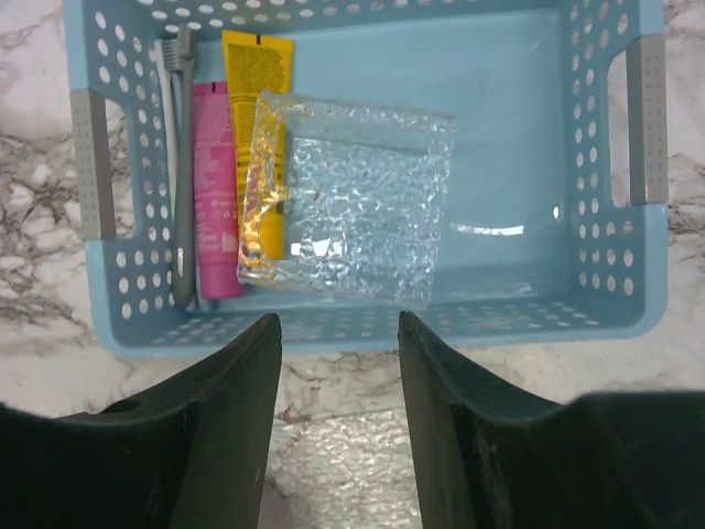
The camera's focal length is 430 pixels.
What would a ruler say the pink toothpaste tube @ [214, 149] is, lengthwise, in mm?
It's about 149mm long.
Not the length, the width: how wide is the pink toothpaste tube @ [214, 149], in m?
I'd estimate 0.027m.
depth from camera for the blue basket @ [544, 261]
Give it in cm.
The blue basket @ [544, 261] sits about 29.0cm away.
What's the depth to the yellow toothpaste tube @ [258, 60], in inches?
The yellow toothpaste tube @ [258, 60] sits about 11.1in away.
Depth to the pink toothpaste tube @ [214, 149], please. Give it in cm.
28.6cm, roughly.
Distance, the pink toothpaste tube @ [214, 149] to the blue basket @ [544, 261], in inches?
9.2in
